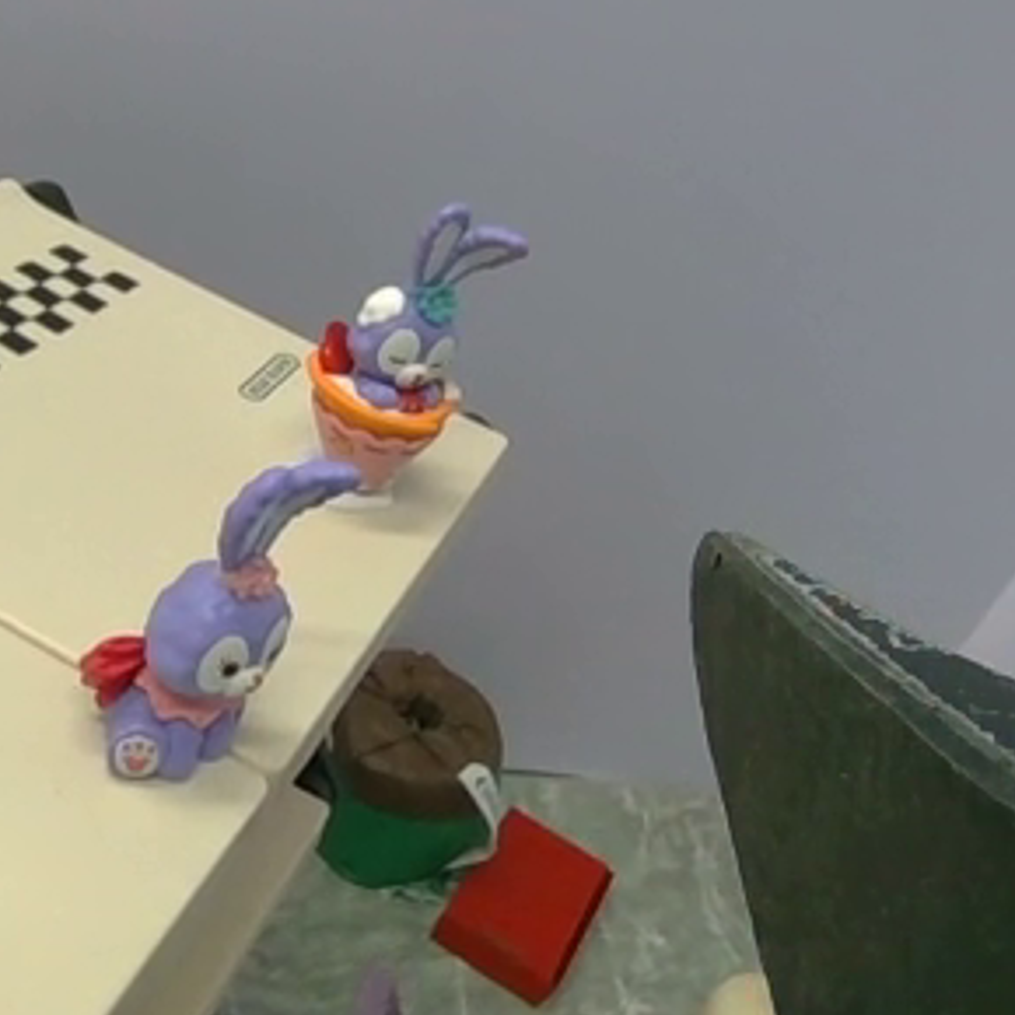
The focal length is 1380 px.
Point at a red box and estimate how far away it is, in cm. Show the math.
Position in the image: (519, 911)
Edge pixels: (470, 873), (580, 941)
Apparent span = √((580 - 470)² + (941 - 873)²) = 129 px
True span ≈ 8.3 cm
Depth = focal length · true span / apparent span = 1380 · 8.3 / 129 = 88.8 cm
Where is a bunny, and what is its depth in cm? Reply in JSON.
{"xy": [169, 684], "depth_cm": 31.1}
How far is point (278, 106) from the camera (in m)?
0.782
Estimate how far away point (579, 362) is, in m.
0.877
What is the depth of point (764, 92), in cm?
80.8
